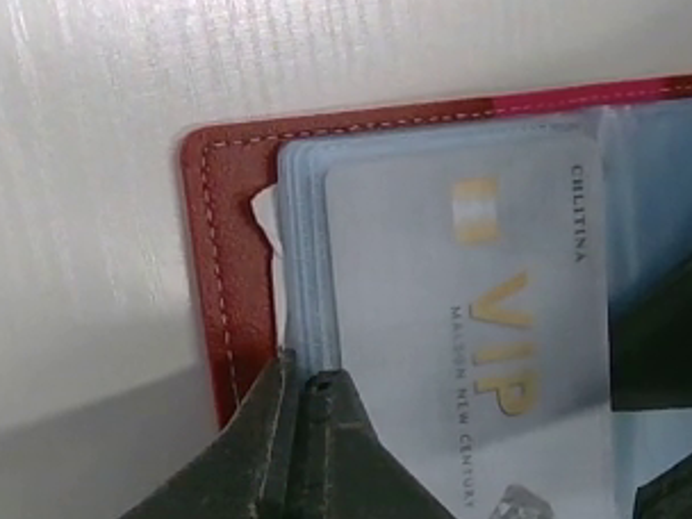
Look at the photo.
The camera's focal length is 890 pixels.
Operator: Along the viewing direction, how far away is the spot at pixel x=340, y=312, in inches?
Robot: 5.9 in.
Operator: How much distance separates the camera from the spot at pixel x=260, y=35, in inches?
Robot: 5.8 in.
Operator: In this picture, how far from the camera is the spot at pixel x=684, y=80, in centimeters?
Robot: 18.7 cm.
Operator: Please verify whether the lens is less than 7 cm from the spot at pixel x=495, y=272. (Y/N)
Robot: N.
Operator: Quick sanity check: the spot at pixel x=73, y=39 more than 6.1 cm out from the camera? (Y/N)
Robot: Y.
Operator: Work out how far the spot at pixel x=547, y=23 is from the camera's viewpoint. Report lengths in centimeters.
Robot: 17.1 cm.
